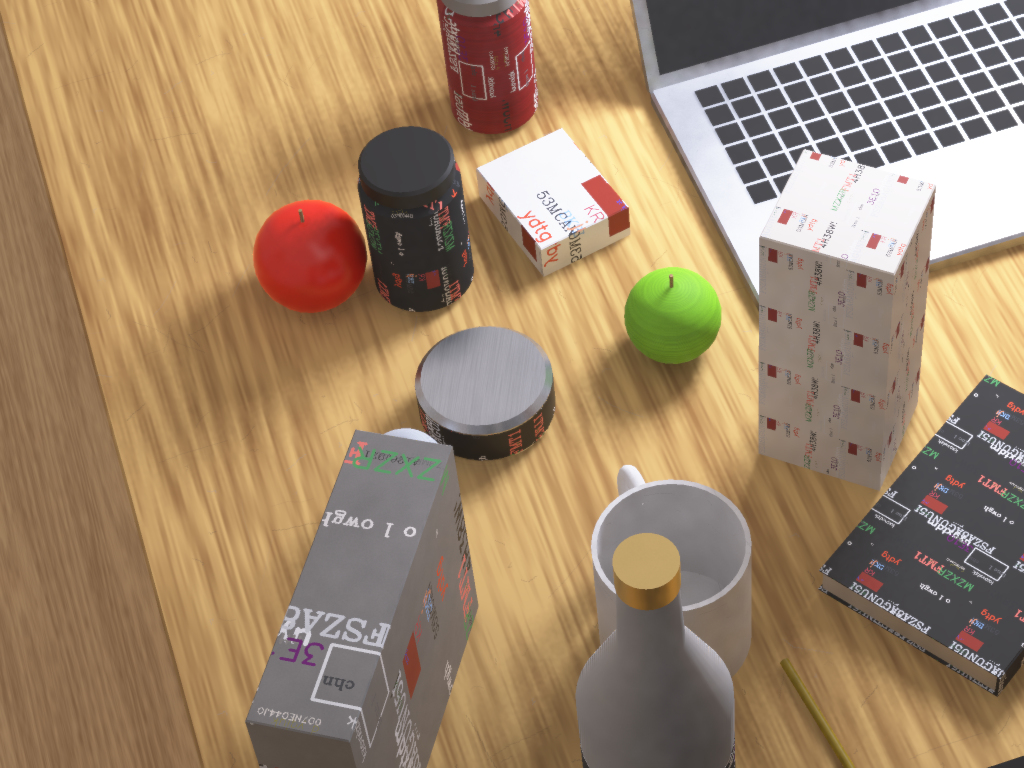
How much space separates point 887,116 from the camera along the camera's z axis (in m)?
1.629

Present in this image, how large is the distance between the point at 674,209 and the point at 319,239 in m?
0.243

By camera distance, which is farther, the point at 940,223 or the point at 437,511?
the point at 940,223

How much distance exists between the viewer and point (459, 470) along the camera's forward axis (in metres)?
1.492

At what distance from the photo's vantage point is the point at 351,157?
5.455 feet

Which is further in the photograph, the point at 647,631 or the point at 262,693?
the point at 262,693

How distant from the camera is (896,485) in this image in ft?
4.707

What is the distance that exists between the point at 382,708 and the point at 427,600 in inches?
3.09

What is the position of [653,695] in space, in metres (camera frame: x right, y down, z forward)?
(0.065, 0.144, 1.126)

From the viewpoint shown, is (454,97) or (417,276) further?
(454,97)

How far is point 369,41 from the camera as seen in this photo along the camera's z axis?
173.2cm

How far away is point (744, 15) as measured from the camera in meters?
1.656

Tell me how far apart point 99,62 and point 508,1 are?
33.6 cm

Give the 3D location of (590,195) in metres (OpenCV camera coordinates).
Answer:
(0.051, -0.123, 1.586)

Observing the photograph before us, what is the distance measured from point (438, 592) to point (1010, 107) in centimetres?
56.4

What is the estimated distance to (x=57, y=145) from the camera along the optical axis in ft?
5.550

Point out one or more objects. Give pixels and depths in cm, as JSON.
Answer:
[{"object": "jar", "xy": [415, 219], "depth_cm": 149.6}, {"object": "box", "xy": [553, 202], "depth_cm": 158.5}]

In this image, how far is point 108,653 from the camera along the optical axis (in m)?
2.271
